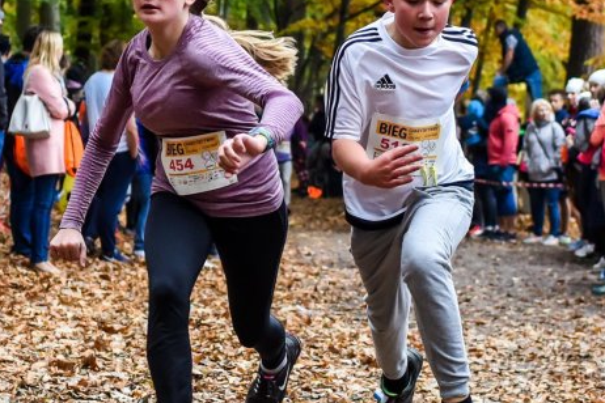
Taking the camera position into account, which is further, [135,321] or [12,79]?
[12,79]

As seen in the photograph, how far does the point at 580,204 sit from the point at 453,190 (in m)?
10.9

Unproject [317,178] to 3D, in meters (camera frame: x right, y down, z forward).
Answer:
(0.32, -0.49, 28.44)

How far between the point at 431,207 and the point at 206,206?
3.08 feet

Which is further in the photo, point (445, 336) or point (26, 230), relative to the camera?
point (26, 230)

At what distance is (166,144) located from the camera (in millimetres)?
5559

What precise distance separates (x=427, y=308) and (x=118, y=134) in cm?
152

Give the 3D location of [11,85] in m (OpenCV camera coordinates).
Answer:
(-3.04, -1.21, 13.98)

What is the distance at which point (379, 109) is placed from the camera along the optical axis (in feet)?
17.9

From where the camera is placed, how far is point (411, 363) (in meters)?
6.24

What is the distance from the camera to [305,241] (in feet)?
65.6

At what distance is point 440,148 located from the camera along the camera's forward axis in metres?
5.57

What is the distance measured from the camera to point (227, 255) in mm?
5782

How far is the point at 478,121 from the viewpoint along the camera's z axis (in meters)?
21.2

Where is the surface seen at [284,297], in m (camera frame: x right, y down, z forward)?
(-0.18, 0.97, 13.48)

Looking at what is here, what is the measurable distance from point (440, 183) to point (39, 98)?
7.62 meters

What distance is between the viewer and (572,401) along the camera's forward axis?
848 centimetres

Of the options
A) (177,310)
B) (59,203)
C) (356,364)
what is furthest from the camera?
(59,203)

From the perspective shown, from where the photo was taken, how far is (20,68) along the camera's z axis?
13959mm

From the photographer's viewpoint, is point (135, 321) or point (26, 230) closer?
point (135, 321)

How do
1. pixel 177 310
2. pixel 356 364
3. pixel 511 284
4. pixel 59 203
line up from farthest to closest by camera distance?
pixel 59 203 > pixel 511 284 > pixel 356 364 > pixel 177 310

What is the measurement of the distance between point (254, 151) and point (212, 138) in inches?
22.6

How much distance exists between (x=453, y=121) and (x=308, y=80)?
2578 cm
